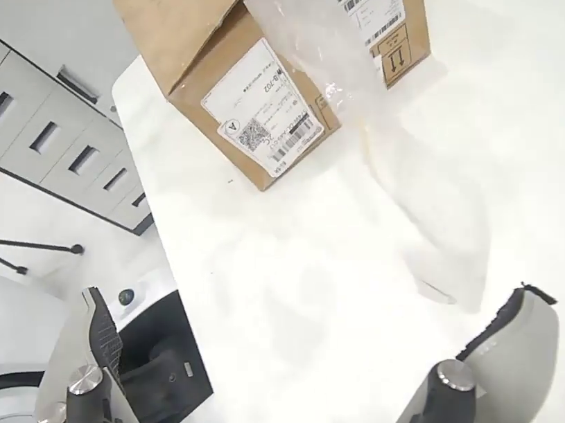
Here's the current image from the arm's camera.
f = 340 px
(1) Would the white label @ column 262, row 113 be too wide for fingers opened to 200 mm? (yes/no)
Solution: no
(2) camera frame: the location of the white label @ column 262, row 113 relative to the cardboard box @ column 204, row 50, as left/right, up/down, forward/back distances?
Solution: 48 mm to the right, then 29 mm down, then 60 mm forward
